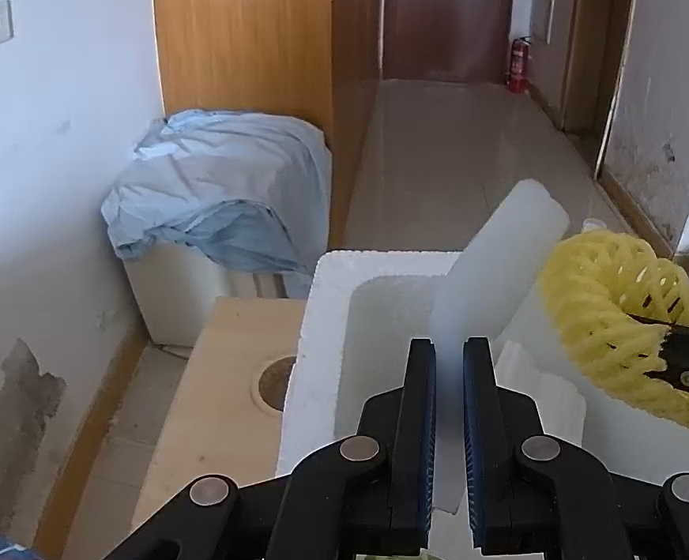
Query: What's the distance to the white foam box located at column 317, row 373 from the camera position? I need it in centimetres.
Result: Roughly 17.8 cm.
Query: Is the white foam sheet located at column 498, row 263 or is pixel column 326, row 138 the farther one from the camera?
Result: Pixel column 326, row 138 is further away.
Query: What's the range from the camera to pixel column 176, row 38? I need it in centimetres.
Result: The depth is 134.3 cm.
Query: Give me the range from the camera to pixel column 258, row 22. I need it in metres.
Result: About 1.299 m from the camera.
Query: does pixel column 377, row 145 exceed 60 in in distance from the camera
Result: Yes
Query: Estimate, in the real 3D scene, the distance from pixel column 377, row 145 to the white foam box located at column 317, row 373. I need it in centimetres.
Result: 256.4 cm or so.
